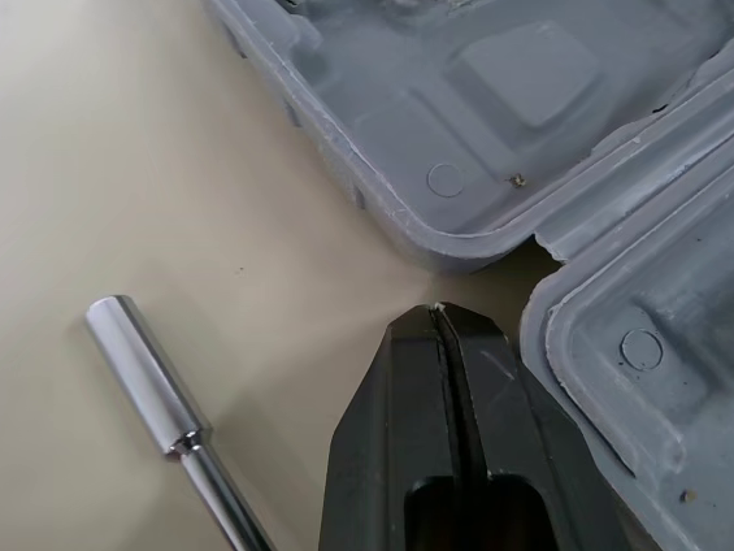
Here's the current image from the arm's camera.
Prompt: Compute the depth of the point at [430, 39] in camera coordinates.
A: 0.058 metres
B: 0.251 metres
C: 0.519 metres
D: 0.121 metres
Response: D: 0.121 metres

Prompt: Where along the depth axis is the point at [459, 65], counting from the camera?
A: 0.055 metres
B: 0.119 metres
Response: B: 0.119 metres

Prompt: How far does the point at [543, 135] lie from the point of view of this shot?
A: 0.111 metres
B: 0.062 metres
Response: A: 0.111 metres

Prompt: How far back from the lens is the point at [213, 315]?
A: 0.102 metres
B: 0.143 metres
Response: A: 0.102 metres

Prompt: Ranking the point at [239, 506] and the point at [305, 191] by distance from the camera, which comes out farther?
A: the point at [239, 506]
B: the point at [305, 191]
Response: B: the point at [305, 191]

